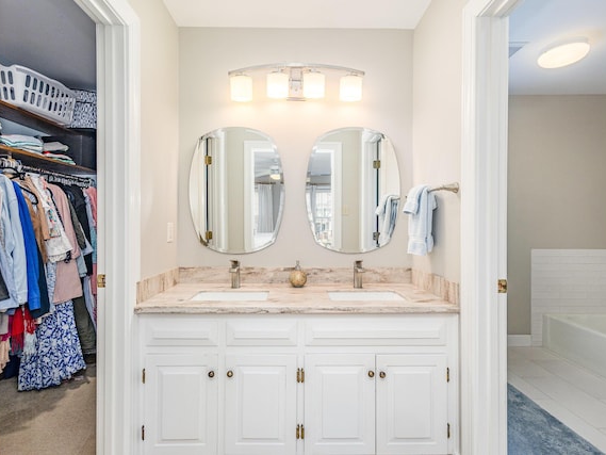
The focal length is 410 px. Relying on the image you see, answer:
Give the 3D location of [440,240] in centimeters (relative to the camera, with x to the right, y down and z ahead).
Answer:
(72, 7, 215)

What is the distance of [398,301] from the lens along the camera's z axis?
211 centimetres

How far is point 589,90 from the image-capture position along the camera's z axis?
11.8 feet

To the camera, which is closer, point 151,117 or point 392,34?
point 151,117

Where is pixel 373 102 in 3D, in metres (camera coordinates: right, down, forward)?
(0.45, -0.79, 2.60)

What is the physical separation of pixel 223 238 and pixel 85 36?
1426 mm

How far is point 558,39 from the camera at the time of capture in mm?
2702

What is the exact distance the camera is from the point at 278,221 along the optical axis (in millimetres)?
2605

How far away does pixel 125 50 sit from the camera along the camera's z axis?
178 centimetres

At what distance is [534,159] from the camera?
370cm

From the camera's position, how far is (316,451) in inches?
75.5

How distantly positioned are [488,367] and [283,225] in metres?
1.40

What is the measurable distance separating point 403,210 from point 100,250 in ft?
5.28

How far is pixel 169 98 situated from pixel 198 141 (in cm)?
30

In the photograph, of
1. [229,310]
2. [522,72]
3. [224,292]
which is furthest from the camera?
[522,72]

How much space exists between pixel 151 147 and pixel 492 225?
1.68m

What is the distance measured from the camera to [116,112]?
70.0 inches

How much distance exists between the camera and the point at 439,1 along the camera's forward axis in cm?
215

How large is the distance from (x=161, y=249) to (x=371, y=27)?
73.2 inches

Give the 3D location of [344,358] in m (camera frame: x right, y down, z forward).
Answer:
(0.19, 0.62, 1.92)

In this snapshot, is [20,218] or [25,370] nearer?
[20,218]

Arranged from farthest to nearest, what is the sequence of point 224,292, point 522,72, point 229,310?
point 522,72, point 224,292, point 229,310
